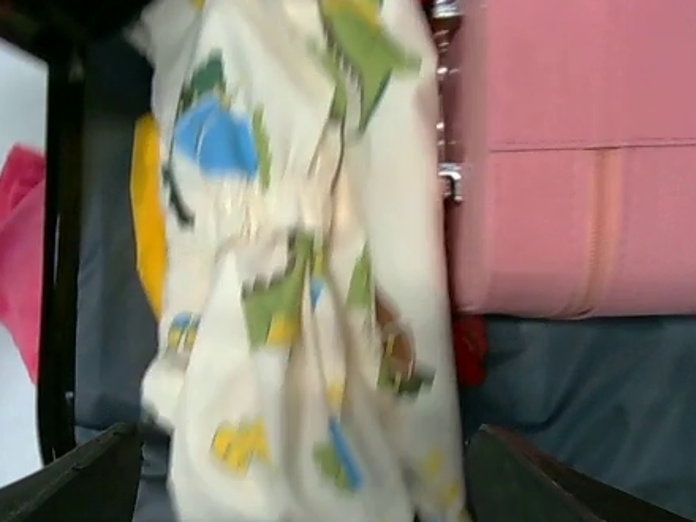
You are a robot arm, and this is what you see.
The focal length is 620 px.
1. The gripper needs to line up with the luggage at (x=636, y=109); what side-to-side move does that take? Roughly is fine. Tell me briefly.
Roughly 4 in to the right for the luggage at (x=636, y=109).
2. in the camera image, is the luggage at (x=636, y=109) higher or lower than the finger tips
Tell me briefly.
The luggage at (x=636, y=109) is higher in the camera image.
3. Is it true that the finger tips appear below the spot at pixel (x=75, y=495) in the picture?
No.
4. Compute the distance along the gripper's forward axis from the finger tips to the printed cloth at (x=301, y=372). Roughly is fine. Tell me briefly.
4 in or so.
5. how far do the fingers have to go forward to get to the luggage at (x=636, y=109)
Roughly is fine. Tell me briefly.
Around 4 in to go.
